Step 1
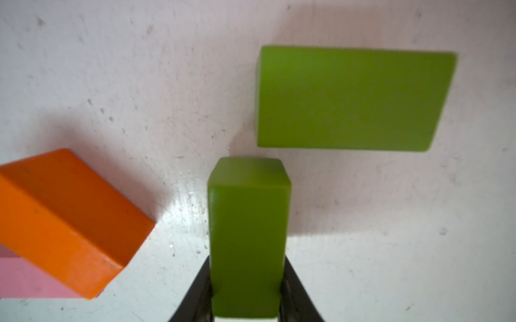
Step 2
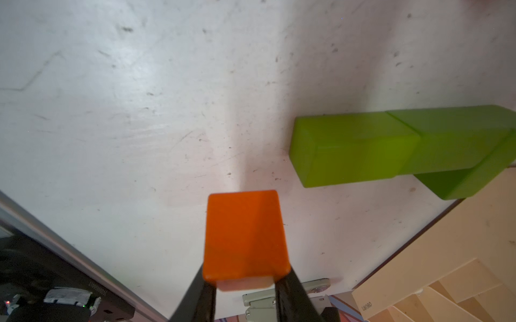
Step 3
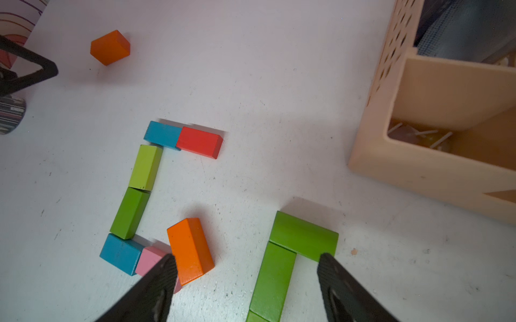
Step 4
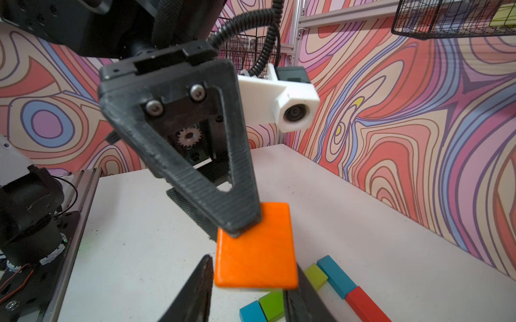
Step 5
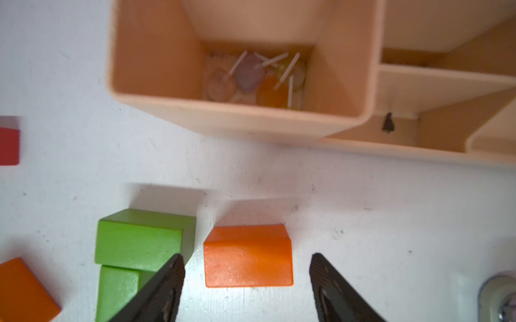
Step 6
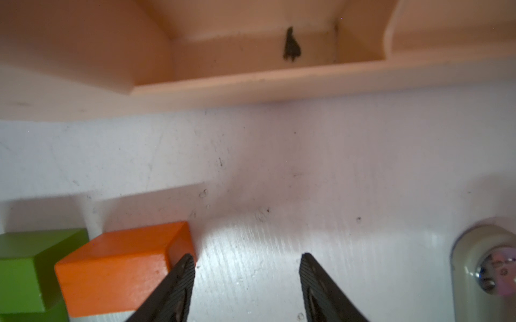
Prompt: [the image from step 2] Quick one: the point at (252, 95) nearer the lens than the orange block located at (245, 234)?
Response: No

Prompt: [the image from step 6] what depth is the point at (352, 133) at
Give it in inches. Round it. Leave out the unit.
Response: 4

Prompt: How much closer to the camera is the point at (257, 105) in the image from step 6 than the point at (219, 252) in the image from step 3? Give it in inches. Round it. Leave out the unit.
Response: 5

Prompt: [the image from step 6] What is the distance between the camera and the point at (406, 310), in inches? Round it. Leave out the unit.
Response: 5

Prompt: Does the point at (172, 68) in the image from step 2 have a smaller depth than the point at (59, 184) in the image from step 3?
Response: Yes

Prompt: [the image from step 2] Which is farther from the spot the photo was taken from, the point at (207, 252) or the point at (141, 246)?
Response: point at (141, 246)

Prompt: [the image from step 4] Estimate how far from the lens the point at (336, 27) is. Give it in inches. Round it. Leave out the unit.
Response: 24

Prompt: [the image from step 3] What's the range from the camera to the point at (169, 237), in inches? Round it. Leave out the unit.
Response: 8

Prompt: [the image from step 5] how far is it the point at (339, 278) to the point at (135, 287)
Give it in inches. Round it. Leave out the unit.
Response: 5

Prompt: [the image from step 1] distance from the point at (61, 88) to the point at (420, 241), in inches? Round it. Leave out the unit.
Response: 8

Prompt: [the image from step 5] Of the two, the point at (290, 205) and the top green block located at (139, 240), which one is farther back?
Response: point at (290, 205)

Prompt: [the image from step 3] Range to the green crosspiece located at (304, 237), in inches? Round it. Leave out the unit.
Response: 7

